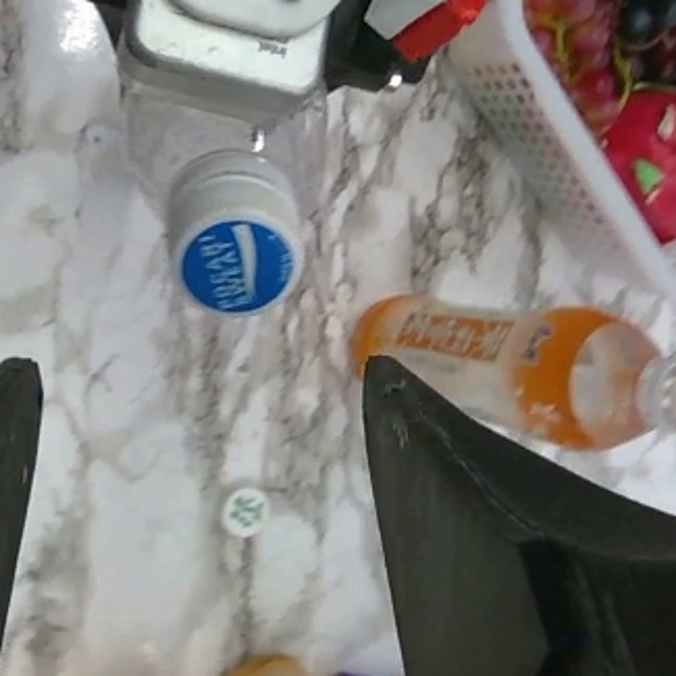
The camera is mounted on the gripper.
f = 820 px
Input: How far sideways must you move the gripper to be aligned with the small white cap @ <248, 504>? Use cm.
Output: 1.6 cm right
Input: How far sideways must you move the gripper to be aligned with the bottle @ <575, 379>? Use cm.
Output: 15.0 cm right
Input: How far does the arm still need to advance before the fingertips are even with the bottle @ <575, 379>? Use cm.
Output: 10.1 cm
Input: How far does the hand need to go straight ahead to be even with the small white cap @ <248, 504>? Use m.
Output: 0.117 m
